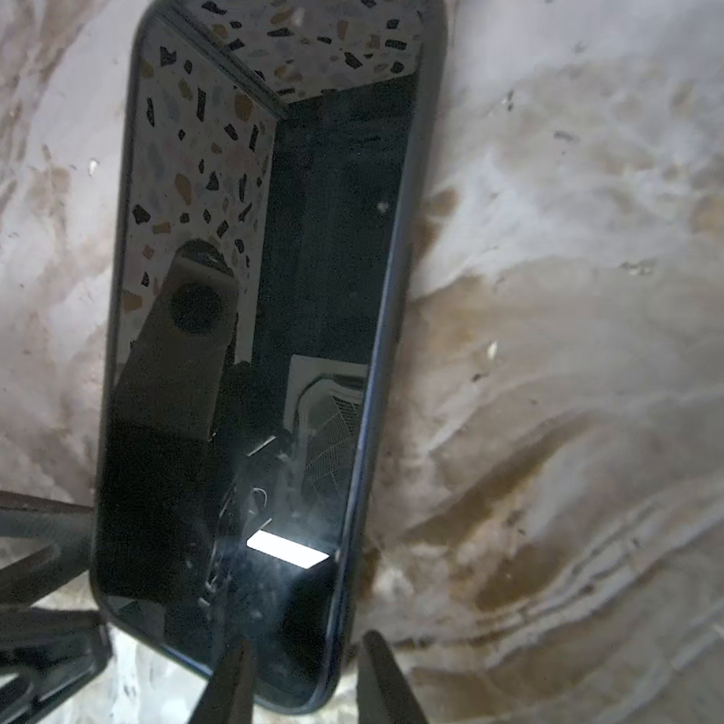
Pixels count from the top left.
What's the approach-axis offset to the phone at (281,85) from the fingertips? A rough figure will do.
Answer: The phone at (281,85) is 0.06 m ahead.
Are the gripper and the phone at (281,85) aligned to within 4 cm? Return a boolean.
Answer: False
